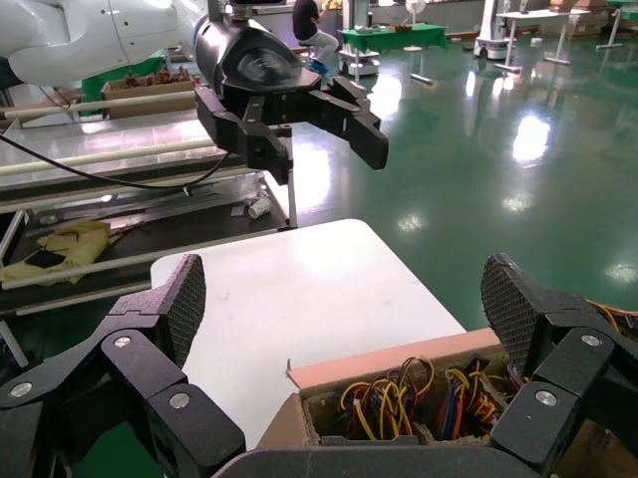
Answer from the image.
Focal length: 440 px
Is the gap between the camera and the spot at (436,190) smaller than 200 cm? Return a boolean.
false
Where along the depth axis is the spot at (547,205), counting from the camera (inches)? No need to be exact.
Close to 111 in.
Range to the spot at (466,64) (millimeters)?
Around 6005 mm.
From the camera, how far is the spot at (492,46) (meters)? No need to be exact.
It's 5.79 m away.
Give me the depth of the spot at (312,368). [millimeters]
Roughly 506 mm.
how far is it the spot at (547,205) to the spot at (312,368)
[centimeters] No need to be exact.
Roughly 276 cm in a straight line.
